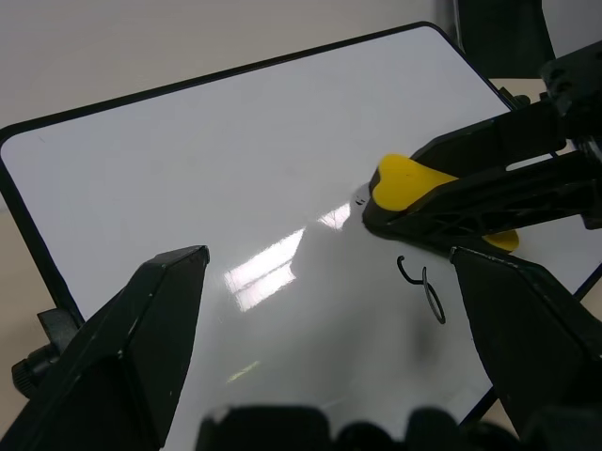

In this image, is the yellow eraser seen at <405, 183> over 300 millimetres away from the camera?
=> No
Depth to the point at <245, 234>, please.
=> 173 millimetres
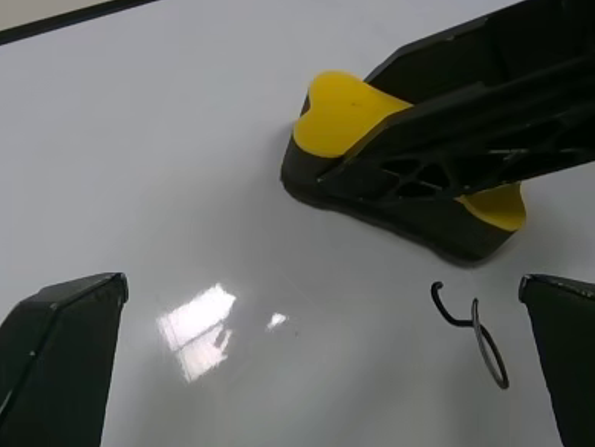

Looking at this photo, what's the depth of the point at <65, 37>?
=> 193 millimetres
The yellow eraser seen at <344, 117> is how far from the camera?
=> 168 millimetres
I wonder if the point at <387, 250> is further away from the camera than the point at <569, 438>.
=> Yes
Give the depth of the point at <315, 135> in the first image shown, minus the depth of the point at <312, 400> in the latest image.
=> 46 millimetres
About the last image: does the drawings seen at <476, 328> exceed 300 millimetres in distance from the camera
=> No
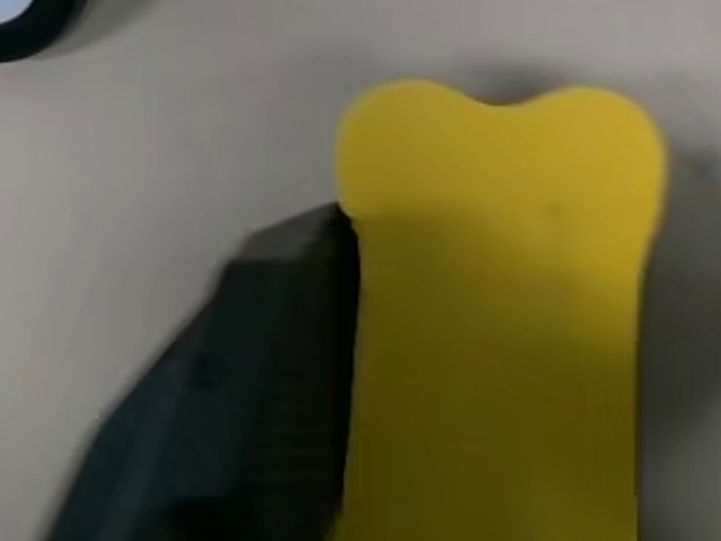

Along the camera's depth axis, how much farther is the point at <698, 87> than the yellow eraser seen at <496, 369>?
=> 20 millimetres
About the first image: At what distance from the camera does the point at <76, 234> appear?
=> 148 millimetres
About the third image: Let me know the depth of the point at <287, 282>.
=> 80 millimetres
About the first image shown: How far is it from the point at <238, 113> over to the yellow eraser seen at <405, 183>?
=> 99 millimetres
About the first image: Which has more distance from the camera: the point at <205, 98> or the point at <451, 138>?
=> The point at <205, 98>
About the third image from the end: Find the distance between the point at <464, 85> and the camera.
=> 268 millimetres
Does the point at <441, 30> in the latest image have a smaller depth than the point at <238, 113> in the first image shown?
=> Yes
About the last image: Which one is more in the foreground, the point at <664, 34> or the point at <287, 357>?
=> The point at <287, 357>
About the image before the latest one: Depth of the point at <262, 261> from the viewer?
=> 180 millimetres
